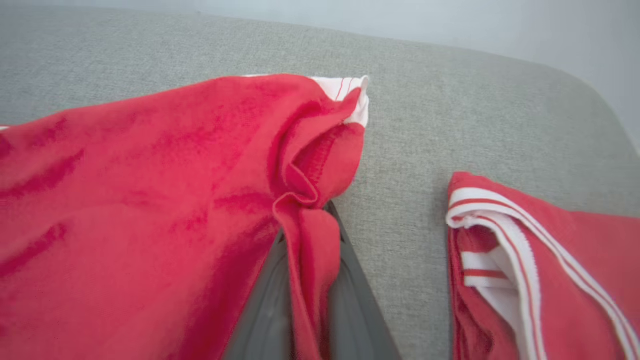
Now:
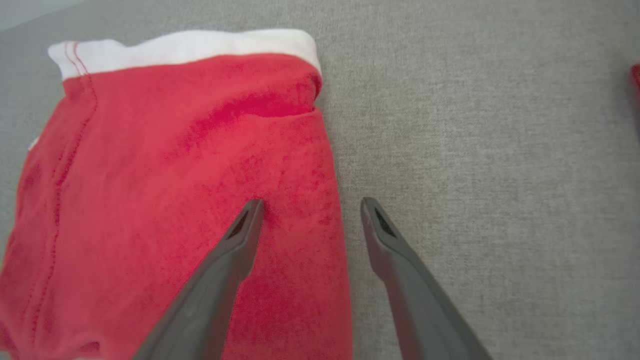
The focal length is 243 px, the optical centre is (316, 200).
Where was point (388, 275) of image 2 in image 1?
on the gripper
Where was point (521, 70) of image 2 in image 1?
[364, 174]
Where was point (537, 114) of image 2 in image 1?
[368, 212]
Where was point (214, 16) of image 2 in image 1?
[119, 65]
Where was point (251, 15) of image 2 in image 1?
[154, 73]
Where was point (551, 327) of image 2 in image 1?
out of view
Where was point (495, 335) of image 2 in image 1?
out of view
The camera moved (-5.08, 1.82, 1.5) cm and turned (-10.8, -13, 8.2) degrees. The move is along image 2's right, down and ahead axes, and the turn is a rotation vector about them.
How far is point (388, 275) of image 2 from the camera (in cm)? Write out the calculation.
Match in image 1: it moves with the camera, so can't triangulate
Depth ≈ 7.8 cm
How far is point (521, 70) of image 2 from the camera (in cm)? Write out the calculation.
Match in image 1: (364, 174)
Lens distortion: too large to triangulate
Depth ≈ 12.4 cm
